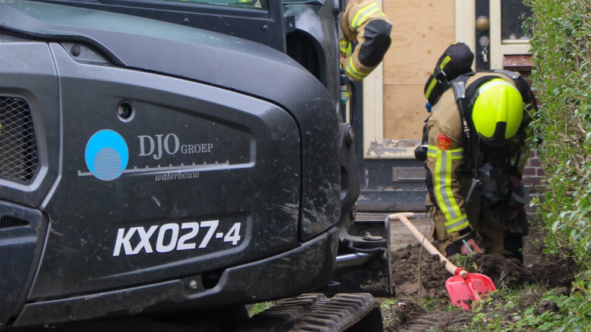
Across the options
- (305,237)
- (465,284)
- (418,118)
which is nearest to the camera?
(305,237)

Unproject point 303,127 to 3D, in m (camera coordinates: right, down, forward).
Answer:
(0.03, -0.13, 3.83)

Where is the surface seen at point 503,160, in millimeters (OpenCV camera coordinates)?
(1493, -37, 7988)

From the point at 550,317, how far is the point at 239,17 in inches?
117

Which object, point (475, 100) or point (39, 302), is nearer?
point (39, 302)

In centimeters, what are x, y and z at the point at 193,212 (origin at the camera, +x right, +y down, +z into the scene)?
(-33, 15, 355)

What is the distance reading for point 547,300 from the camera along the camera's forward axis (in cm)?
644

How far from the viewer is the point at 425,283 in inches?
297

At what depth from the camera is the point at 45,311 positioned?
3314 mm

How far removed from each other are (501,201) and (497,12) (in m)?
3.26

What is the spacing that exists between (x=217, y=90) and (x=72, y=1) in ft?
1.84

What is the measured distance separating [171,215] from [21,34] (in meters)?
0.72

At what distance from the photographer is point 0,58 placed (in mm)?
3227

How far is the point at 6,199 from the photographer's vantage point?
323 cm

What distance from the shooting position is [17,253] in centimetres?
324

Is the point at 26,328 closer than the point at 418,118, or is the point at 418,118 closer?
the point at 26,328

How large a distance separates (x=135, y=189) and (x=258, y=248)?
0.51 metres

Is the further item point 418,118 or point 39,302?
point 418,118

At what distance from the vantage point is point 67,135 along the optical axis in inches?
130

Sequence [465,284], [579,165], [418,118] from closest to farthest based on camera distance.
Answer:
1. [579,165]
2. [465,284]
3. [418,118]

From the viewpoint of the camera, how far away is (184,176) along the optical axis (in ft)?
11.6

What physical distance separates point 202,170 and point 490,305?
367cm

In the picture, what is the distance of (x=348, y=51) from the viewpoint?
21.4ft
